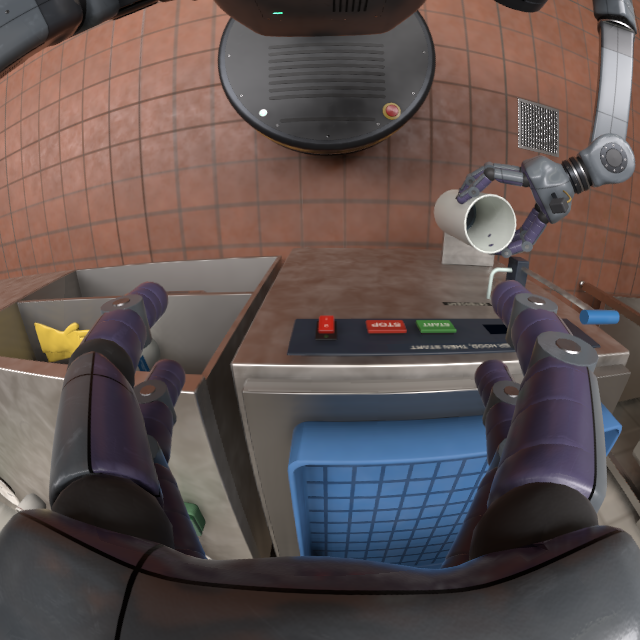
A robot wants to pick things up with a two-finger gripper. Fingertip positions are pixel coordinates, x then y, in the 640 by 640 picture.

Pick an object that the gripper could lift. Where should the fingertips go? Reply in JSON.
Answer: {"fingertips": [[378, 113], [405, 108]]}

